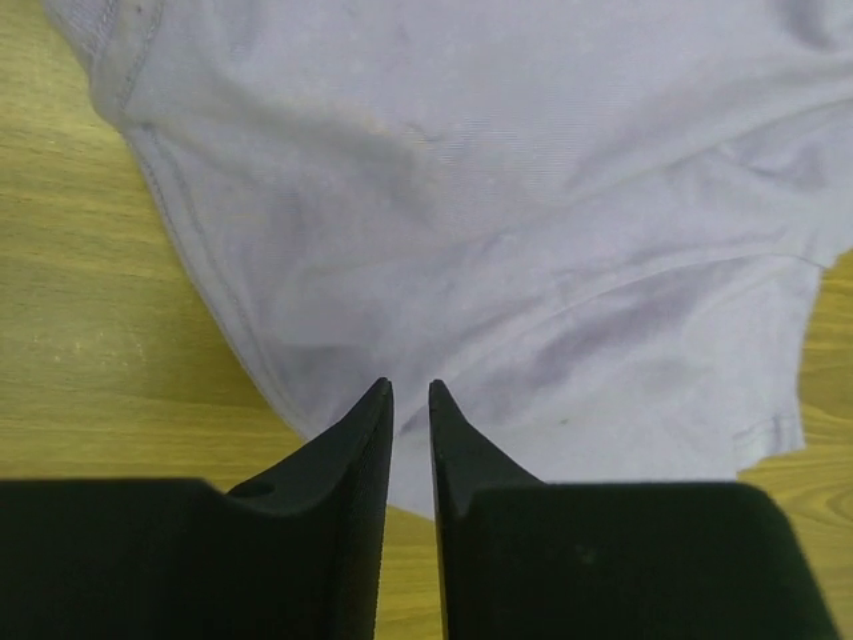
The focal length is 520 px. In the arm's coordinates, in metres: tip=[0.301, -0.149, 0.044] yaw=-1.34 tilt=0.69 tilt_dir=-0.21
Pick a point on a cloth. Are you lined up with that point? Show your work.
Cloth: at (573, 212)
Going straight down, the gripper lands at: (380, 358)
Error right in the picture ≈ 0.072 m
Error up in the picture ≈ 0.048 m
Picture right, in the arm's axes = (cos(yaw), sin(yaw)) = (cos(-1.34), sin(-1.34)) = (0.229, -0.973)
Picture up, in the arm's axes = (-sin(yaw), cos(yaw)) = (0.973, 0.229)
Move = error right * picture right + error up * picture up = 0.072 * (0.229, -0.973) + 0.048 * (0.973, 0.229) = (0.063, -0.059) m
New position = tip + move = (0.301, -0.149) + (0.063, -0.059) = (0.364, -0.208) m
Length of the move = sqrt(0.063^2 + (-0.059)^2) = 0.086 m
Lined up (within 0.02 m)? 0.086 >= 0.02, so no
